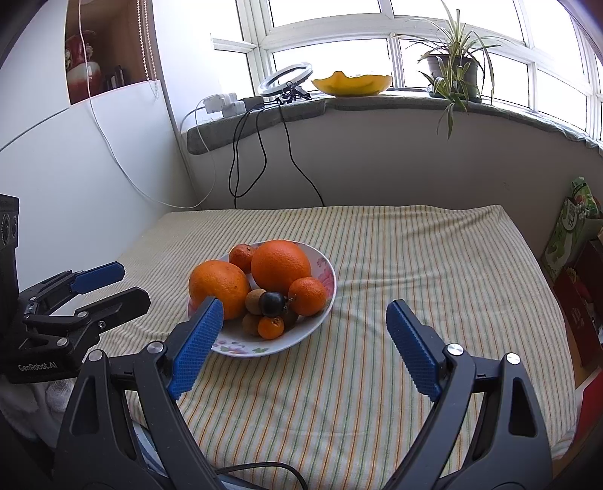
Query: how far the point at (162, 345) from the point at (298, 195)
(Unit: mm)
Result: Roughly 543 mm in a straight line.
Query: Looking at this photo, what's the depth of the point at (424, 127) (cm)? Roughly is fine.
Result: 41 cm from the camera.
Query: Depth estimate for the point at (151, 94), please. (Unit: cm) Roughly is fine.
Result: About 46 cm.
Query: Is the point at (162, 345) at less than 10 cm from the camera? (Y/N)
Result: Y
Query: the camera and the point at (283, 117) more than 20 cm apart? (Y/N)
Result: Y
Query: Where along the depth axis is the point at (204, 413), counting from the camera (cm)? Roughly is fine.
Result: Roughly 16 cm from the viewpoint.
